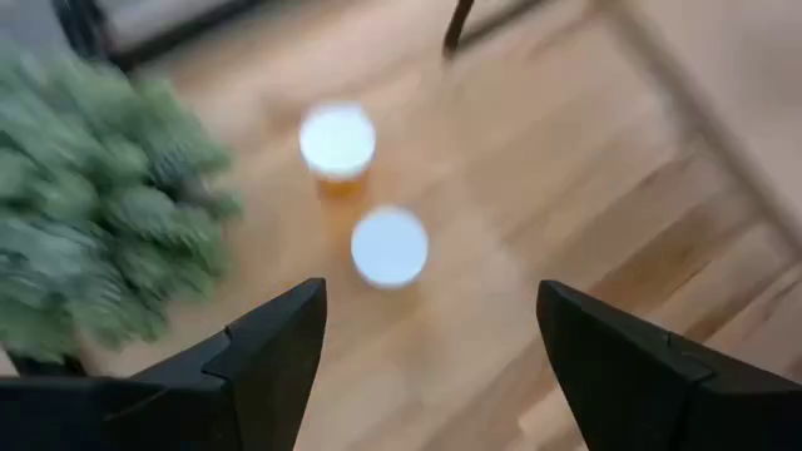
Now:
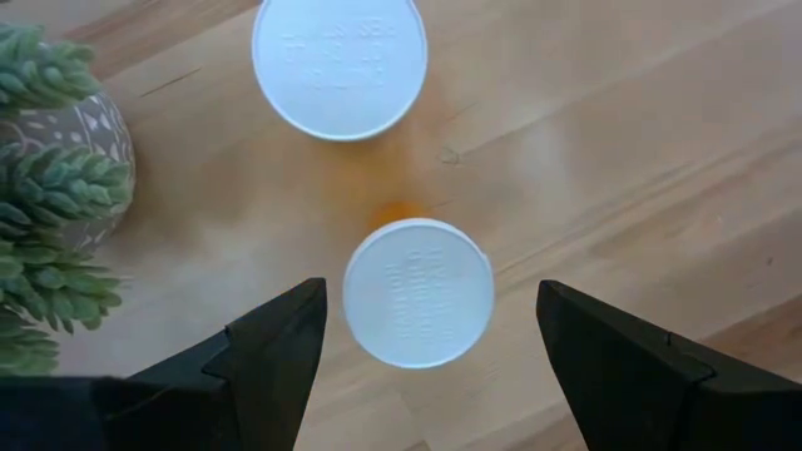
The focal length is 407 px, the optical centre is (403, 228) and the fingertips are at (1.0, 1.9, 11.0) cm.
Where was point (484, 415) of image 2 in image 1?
[451, 371]
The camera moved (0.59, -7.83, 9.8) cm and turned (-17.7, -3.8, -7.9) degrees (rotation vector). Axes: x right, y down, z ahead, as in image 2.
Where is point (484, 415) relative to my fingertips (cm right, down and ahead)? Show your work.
In image 1: (451, 371)
Lens distortion: small
With the camera's turn undone = (451, 371) rotated by (17.7, 3.8, 7.9) degrees = (464, 247)
Shift in y = 247 - 415 = -168 px
Pixels from centre = 247 - 228 = 19 px
Depth = (focal length * move down - pixels from centre * move ahead) / shift = (407 * (-7.83) - 19 * 9.8) / (-168) = (-3186.81 - 186.2) / (-168) = -3373.01 / (-168) = 20.1 cm
Right of the camera = (x - centre x) * depth / focal length = (484 - 403) * 20.1 / 407 = 4.0 cm
Down from the camera = (y - centre y) * depth / focal length = (415 - 228) * 20.1 / 407 = 9.2 cm
From the fingertips = (right, down, depth) - fingertips = (4.0, 9.2, 20.1) - (1.0, 1.9, 11.0) = (3.0, 7.3, 9.1) cm
Between the fingers? no
